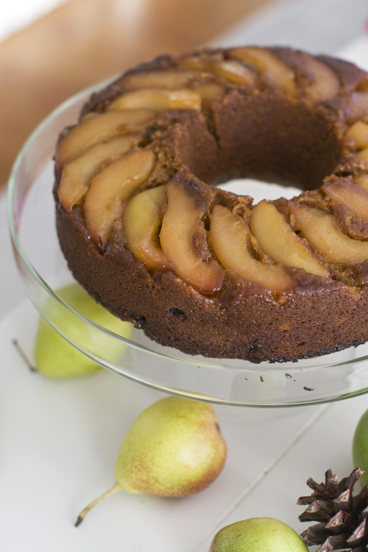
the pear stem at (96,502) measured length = 30 millimetres
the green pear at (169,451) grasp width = 48 millimetres
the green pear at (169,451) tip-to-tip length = 88 millimetres
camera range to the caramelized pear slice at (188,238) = 473 millimetres
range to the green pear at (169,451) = 475 millimetres
